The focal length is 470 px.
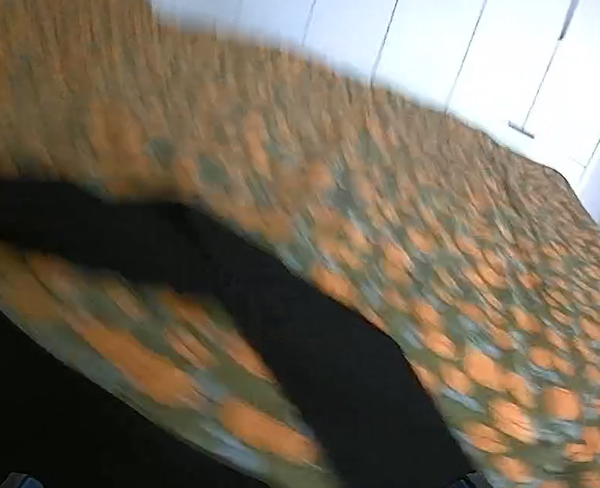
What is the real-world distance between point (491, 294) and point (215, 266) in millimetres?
362

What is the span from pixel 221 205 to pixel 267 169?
0.146 meters

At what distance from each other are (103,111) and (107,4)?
0.878 metres

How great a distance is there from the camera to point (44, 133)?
2.084ft

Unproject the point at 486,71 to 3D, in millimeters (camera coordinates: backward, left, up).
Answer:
(-2090, -912, 874)

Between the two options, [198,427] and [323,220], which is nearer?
[198,427]

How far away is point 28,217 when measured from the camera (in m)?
0.437

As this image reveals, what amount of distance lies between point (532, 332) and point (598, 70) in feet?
6.716

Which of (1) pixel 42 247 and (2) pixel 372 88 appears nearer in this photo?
(1) pixel 42 247

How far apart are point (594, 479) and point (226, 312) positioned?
1.306ft

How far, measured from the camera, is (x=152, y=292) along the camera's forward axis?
0.404 m

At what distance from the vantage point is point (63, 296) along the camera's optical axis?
36.7 centimetres

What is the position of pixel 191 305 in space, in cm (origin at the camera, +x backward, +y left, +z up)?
(-40.4, 9.5, -5.3)

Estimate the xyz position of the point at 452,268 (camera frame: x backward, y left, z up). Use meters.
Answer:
(-0.608, -0.203, -0.026)

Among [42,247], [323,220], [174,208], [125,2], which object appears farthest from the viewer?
[125,2]

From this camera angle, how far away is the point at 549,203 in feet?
3.591

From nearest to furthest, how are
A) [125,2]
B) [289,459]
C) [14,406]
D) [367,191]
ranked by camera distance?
[14,406]
[289,459]
[367,191]
[125,2]

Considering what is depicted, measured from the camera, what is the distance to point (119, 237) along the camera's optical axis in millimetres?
450

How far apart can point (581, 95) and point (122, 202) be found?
2.280 m

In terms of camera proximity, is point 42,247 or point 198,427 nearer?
point 198,427

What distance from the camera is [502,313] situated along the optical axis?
555 mm

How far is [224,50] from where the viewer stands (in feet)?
4.557

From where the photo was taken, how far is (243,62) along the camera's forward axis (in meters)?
1.307
